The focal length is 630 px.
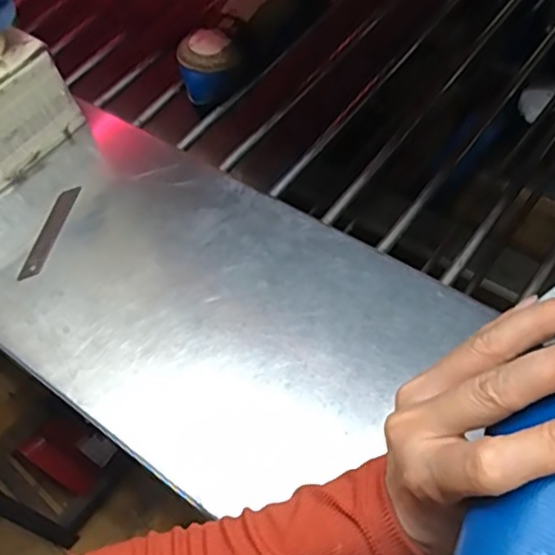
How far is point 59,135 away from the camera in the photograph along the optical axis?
25.31 inches

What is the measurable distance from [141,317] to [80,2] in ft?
1.72

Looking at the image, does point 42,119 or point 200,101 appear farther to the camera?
point 200,101

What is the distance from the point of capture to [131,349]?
495 millimetres

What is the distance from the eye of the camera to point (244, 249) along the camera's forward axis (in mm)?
536

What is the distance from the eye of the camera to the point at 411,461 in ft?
0.78

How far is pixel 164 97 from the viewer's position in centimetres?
73.4

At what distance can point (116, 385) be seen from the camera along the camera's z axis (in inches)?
18.96

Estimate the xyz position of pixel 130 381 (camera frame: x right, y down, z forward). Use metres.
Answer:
(-0.110, 0.078, 0.481)

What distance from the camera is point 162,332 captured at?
0.50 meters

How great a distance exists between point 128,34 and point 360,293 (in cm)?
52.0

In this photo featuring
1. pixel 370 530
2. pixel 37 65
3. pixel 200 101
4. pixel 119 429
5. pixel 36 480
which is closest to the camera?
pixel 370 530

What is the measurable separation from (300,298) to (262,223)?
8.9cm

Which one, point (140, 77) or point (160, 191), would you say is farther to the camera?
point (140, 77)

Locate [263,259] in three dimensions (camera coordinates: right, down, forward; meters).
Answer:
(-0.012, -0.015, 0.526)

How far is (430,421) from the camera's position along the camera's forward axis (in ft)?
0.78

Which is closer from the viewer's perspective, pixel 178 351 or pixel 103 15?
pixel 178 351

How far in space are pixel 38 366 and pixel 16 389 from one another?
0.43 metres

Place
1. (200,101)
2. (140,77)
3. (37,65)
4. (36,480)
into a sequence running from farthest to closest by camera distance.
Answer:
1. (36,480)
2. (140,77)
3. (200,101)
4. (37,65)

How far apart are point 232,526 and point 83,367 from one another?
211mm

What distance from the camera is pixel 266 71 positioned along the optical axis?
28.84 inches

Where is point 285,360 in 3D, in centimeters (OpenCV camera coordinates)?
(0.6, 6.2, 46.7)

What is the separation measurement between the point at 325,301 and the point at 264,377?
0.252 feet
